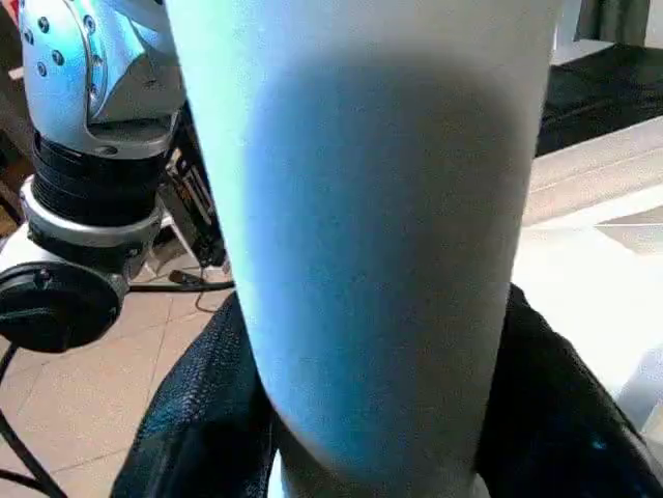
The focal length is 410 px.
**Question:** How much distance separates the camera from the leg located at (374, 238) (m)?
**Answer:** ~0.047 metres

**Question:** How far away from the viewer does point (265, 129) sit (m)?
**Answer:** ~0.043 metres

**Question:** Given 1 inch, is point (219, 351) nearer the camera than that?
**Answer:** no

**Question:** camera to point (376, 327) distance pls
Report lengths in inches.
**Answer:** ~2.1 inches

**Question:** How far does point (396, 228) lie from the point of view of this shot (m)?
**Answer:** ~0.046 metres

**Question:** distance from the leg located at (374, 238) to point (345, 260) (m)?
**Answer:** ~0.004 metres

